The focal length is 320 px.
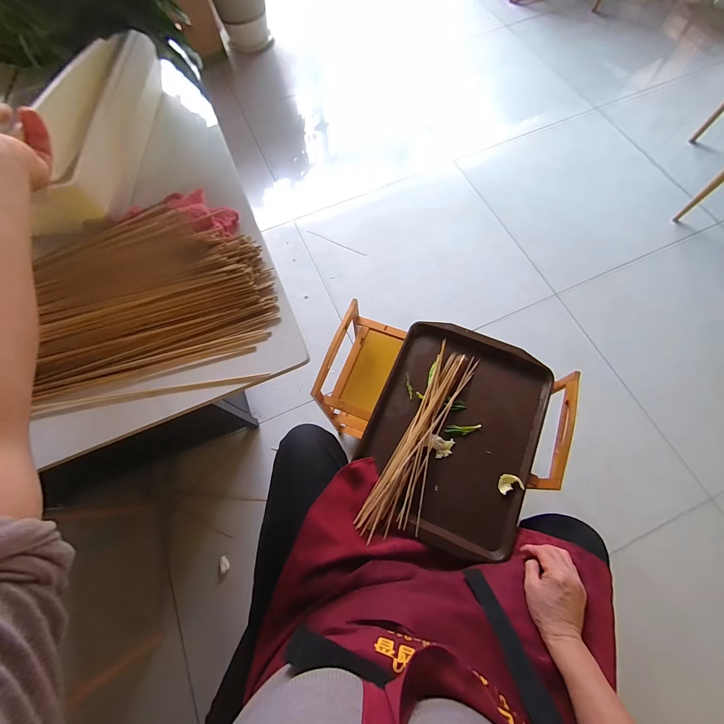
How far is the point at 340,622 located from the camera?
39.3cm

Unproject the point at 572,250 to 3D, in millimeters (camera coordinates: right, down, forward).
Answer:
(1066, -564, 1629)

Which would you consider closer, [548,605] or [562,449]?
[548,605]

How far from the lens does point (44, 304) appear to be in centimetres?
37.6

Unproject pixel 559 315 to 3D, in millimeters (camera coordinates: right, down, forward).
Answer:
(758, -178, 1228)

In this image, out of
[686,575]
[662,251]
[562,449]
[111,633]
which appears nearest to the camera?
[562,449]

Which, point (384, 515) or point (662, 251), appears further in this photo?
point (662, 251)

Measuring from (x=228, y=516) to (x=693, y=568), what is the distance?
5.323 feet

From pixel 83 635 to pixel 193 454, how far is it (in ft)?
1.752

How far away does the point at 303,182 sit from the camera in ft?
7.559

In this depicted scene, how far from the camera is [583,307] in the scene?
65.81 inches

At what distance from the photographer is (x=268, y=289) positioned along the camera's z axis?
1.396 ft

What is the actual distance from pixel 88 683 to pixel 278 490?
2.599ft

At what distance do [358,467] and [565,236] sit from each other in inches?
66.35

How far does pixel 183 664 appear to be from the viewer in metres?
0.858

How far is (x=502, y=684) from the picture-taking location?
34.5 cm

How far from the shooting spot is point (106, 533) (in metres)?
0.955

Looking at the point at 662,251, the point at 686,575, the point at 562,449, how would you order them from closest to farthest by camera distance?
the point at 562,449 → the point at 686,575 → the point at 662,251

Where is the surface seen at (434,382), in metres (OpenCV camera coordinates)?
(0.154, 0.043, 0.676)

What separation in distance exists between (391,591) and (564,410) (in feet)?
1.476

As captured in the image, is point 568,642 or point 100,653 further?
point 100,653

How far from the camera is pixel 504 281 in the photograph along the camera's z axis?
129.9 centimetres

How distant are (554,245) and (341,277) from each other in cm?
119.2
